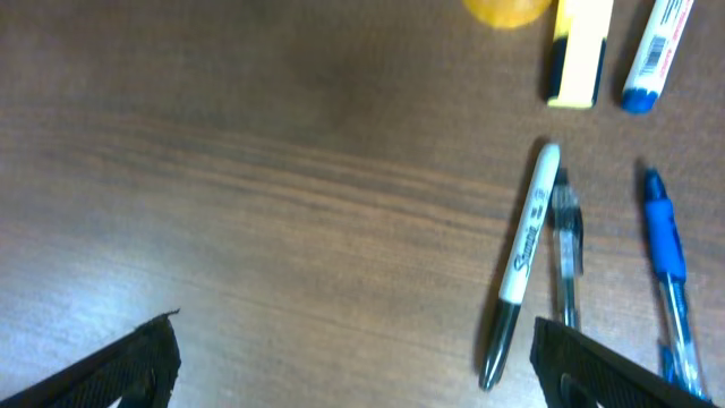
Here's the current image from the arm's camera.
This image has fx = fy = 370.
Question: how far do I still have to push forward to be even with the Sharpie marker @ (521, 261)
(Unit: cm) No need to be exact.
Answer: Close to 9 cm.

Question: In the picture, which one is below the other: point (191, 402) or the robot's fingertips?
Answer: In the picture, point (191, 402) is below the robot's fingertips.

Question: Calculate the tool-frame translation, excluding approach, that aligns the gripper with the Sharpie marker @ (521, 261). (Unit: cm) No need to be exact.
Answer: It's 8 cm to the right and 4 cm down.

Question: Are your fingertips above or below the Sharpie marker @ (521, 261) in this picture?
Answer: The fingertips appear below the Sharpie marker @ (521, 261) in the picture.

